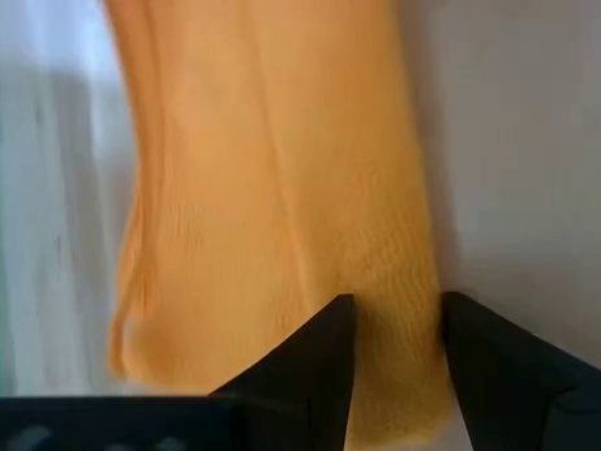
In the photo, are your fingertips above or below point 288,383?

Above.

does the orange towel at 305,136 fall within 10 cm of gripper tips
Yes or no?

Yes.

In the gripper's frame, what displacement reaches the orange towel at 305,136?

Left: 2.5 cm / up: 4.1 cm / forward: 3.1 cm.

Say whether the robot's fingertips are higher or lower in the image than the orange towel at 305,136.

Lower.

